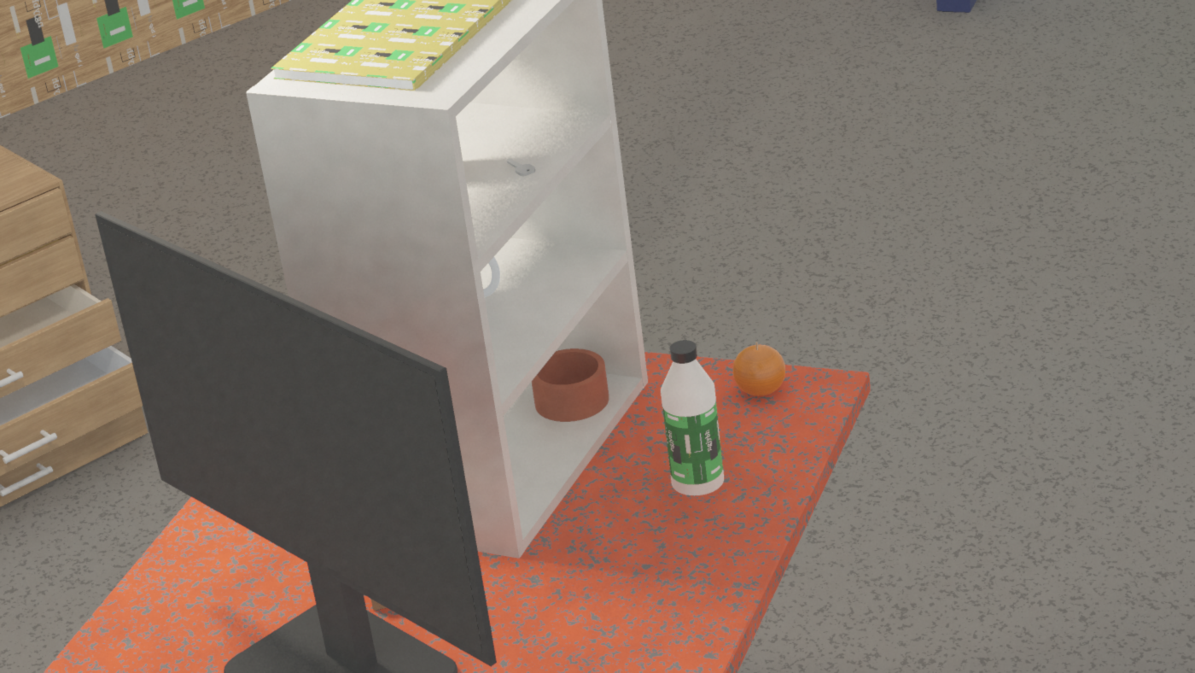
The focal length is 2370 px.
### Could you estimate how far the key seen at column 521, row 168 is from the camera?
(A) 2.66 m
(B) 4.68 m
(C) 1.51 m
A

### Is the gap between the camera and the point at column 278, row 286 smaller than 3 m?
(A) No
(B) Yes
A

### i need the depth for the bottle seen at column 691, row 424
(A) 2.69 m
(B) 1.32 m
A

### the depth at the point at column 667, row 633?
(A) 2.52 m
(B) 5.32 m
A

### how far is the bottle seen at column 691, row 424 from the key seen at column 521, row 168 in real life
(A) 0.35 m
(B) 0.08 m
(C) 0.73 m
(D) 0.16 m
A

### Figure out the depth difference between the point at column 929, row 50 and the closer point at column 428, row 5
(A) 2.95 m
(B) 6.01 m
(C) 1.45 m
A

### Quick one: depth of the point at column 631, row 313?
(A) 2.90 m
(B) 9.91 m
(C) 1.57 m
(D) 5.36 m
A

